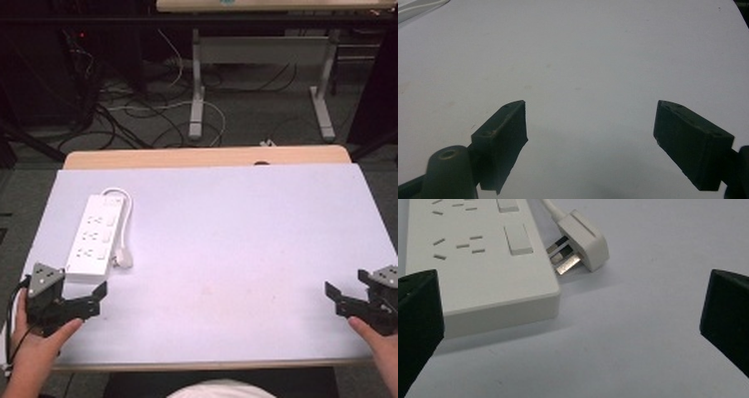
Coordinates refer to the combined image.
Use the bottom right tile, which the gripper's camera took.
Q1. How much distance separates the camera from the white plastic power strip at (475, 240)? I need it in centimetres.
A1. 17.4cm

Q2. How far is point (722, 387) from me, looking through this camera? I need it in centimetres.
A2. 16.6cm

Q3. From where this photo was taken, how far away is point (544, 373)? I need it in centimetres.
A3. 15.6cm

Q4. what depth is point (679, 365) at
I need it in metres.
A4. 0.170m

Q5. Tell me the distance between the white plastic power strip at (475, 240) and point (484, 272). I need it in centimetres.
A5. 2.9cm

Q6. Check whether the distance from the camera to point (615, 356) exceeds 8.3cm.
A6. yes

